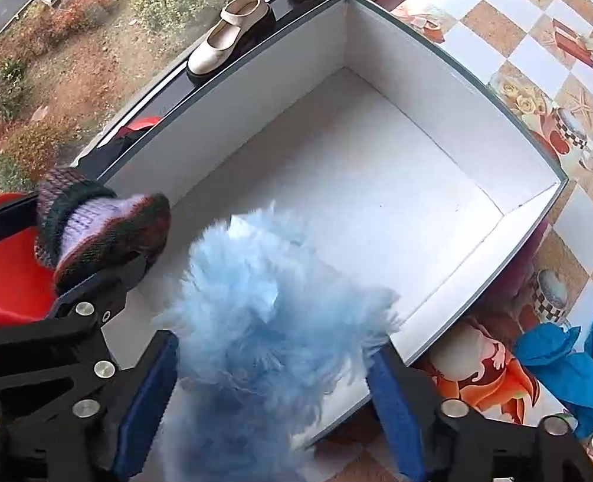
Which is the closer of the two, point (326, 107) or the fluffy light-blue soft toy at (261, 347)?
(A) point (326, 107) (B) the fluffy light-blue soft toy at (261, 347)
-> B
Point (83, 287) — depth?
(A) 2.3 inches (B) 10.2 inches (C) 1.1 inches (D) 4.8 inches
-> D
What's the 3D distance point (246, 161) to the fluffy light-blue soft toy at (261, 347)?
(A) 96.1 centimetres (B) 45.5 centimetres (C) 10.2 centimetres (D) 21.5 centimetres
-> D
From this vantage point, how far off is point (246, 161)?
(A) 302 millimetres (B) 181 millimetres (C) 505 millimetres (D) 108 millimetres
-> A
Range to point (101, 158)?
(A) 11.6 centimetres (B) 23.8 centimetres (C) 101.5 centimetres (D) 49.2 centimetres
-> D
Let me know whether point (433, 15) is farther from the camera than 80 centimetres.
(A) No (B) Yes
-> A
